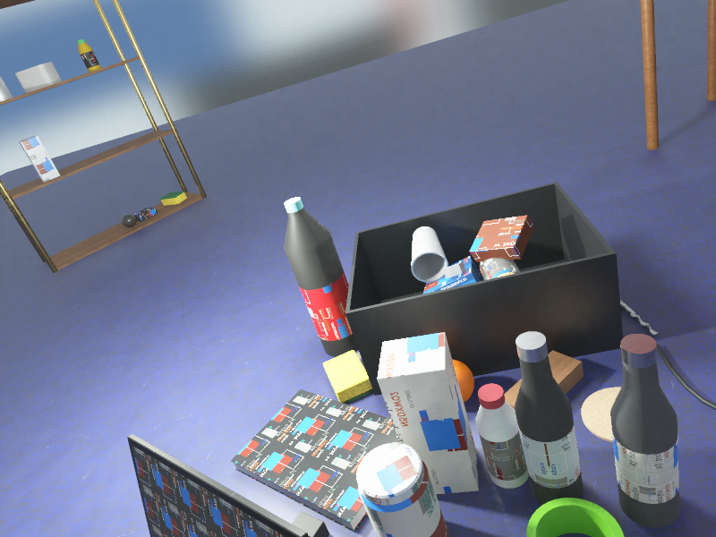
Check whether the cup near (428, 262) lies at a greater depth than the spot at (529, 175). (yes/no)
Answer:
no
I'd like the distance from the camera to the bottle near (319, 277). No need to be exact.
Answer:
The bottle near (319, 277) sits about 94 centimeters away.
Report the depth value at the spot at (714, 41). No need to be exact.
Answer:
Depth: 152 centimeters.
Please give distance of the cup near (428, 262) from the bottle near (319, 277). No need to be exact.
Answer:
Around 22 centimeters, point to point.
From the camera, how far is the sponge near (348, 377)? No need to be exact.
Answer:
The camera is 91 centimeters from the sponge near (348, 377).
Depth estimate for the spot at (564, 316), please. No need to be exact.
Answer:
Depth: 80 centimeters.
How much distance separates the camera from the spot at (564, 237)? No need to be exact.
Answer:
103 centimeters, roughly.
